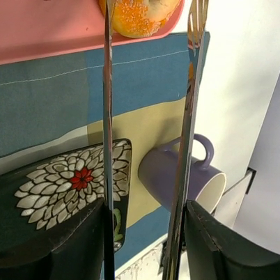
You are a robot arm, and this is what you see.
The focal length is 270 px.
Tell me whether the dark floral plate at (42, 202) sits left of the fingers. Yes.
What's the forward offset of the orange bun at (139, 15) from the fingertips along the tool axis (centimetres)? 16.1
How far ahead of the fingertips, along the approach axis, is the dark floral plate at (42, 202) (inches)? 2.7
